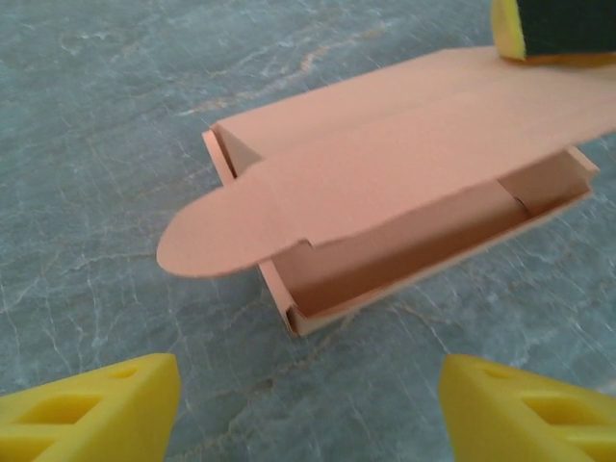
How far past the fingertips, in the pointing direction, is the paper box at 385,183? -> Something like 18 millimeters.
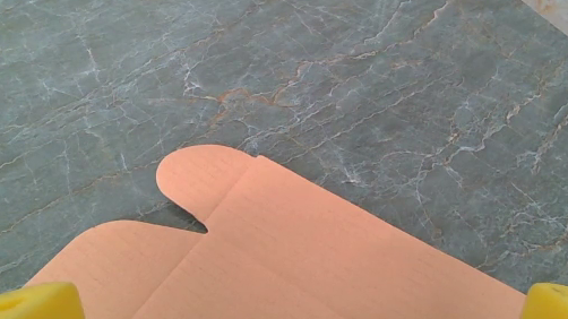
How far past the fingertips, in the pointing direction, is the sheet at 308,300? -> Something like 52 millimeters.
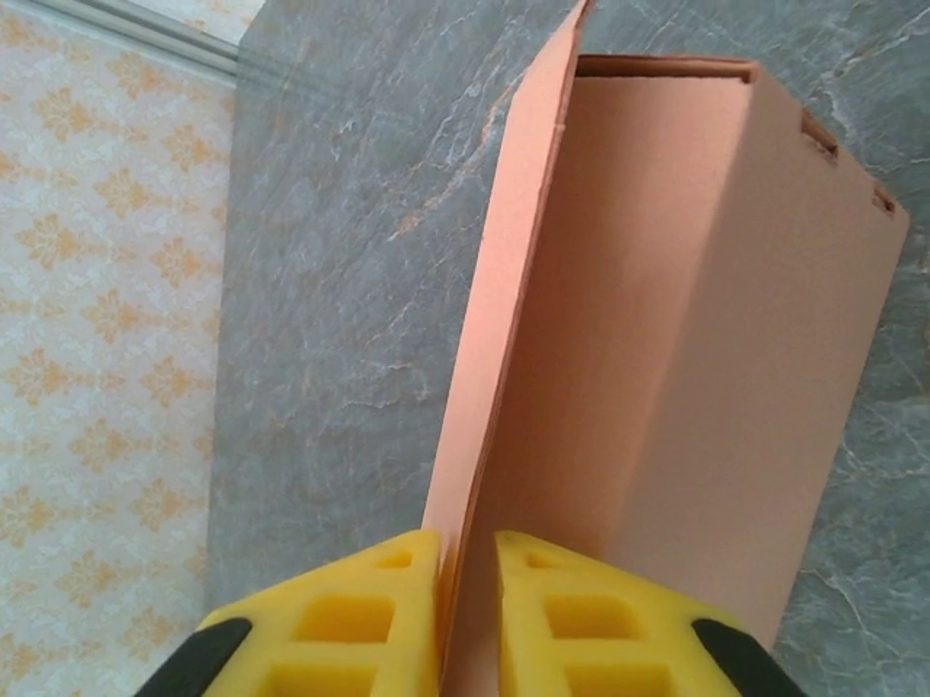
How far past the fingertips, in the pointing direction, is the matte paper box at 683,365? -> Something like 8 millimeters.
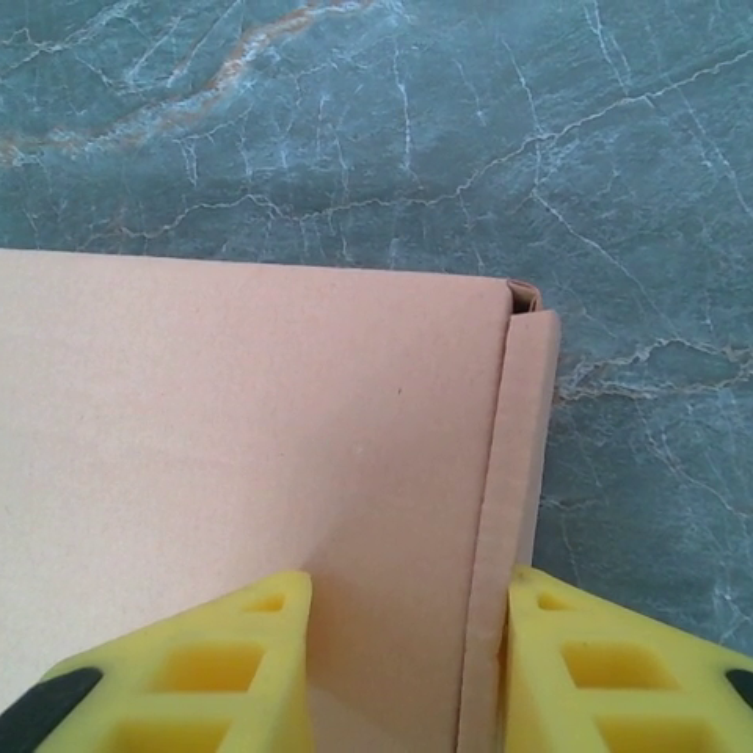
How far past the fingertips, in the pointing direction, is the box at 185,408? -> Something like 22 millimeters.
